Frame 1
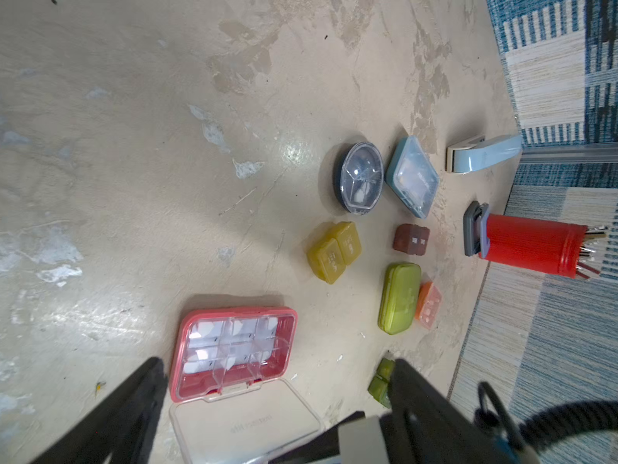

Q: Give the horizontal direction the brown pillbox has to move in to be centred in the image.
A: left
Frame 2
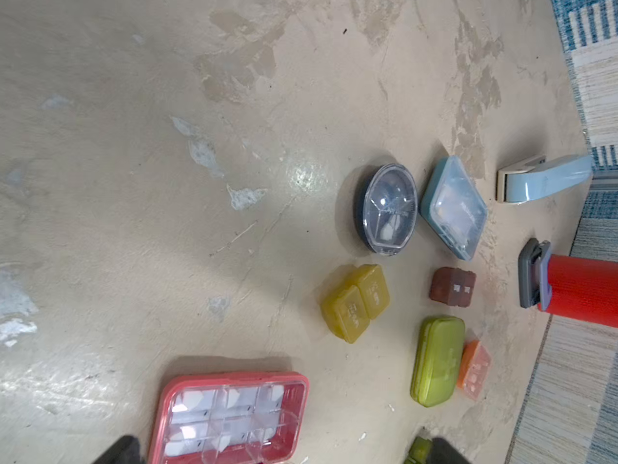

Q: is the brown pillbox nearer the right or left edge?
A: right
